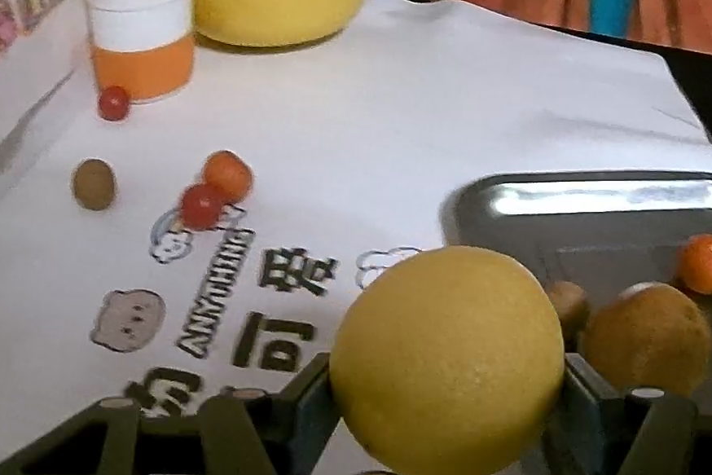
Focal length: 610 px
Looking at the picture, what's the actual width of the big yellow lemon-like fruit?
Answer: 5.1 centimetres
What's the depth of the big yellow lemon-like fruit in this frame?
Answer: 12.4 centimetres
